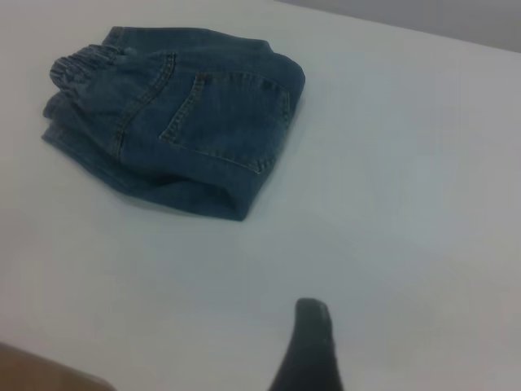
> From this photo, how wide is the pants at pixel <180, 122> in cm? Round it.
The pants at pixel <180, 122>: about 25 cm.
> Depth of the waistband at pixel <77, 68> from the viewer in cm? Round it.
It's about 51 cm away.
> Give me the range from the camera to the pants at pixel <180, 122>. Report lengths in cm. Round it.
51 cm.
